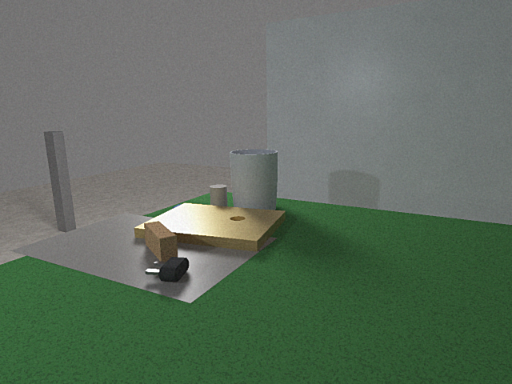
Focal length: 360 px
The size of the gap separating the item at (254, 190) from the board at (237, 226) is 10 millimeters.
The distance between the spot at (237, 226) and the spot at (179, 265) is 152 millimeters.
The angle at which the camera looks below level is 13°.
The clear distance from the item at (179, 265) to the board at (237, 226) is 74 millimeters.
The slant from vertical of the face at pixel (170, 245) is 0°.
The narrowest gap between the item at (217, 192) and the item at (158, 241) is 173 millimeters.
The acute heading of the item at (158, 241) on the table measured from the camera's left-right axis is 59°.
